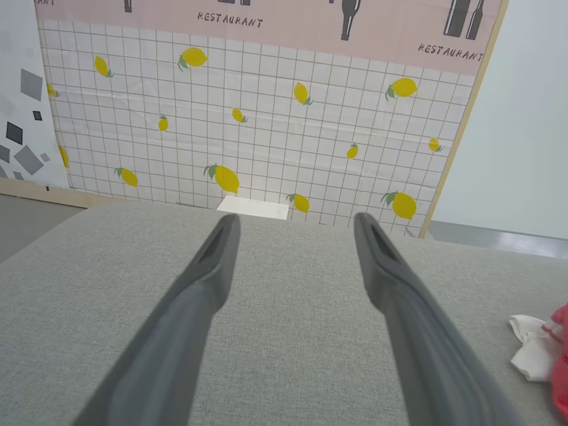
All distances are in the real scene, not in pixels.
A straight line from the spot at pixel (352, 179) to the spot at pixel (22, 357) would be eight hundred forty-two millimetres long.
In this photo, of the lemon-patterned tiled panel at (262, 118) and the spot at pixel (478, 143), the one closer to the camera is the lemon-patterned tiled panel at (262, 118).
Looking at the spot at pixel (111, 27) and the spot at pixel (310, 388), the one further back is the spot at pixel (111, 27).
